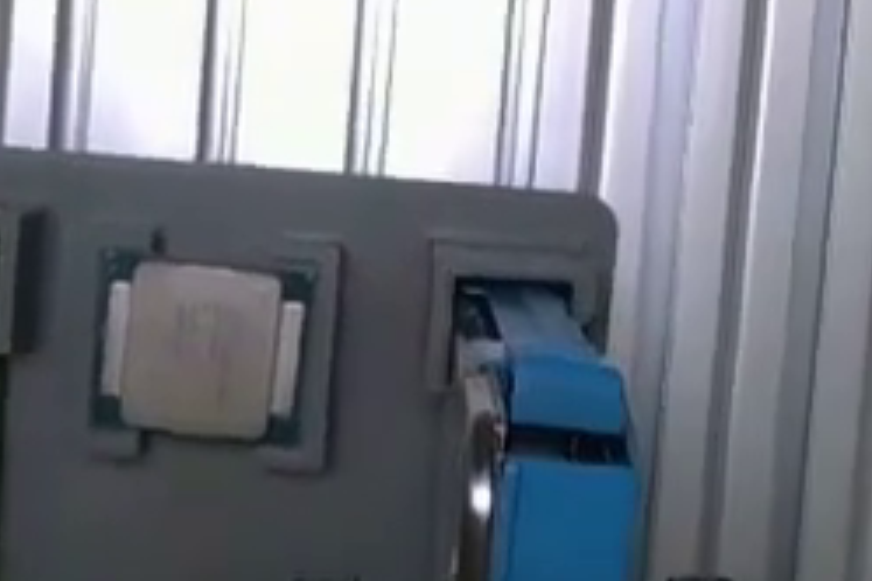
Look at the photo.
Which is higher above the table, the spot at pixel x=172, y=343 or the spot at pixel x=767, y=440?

spot at pixel x=172, y=343

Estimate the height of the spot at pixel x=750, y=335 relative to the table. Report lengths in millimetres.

0

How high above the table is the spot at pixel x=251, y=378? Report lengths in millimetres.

22

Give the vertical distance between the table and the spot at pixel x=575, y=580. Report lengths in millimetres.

159

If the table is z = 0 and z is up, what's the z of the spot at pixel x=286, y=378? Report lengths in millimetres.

21

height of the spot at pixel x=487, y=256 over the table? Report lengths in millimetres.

17

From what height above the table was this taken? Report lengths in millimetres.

365

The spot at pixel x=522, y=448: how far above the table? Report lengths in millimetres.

157

